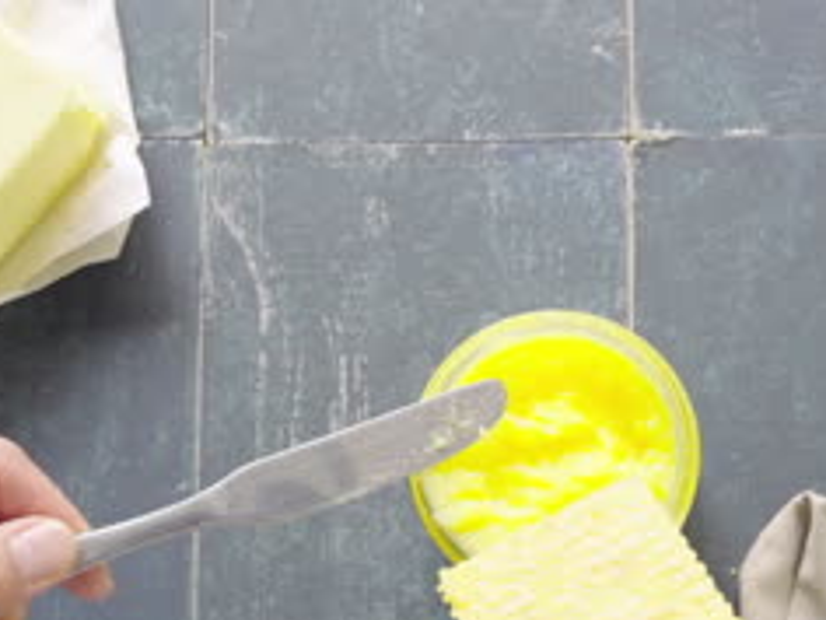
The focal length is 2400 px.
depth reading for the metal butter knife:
62.9 cm
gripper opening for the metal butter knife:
1.7 cm
